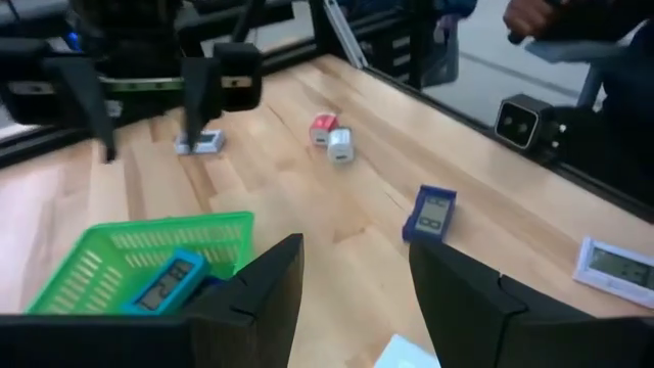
Would you need to add to the blue timer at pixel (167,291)'s x-coordinate to reach the centre's x?
=> Yes.
Does the blue timer sit sideways between the grey display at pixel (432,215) and the image's left edge?
=> Yes.
For someone facing the lens head-on, which arm, right or left, could reach the grey display without crossing their body?
=> Left.
If this photo were printed on thin paper and viewed from the front, which side would the green basket at pixel (119,255) be on, right or left?
=> Left.
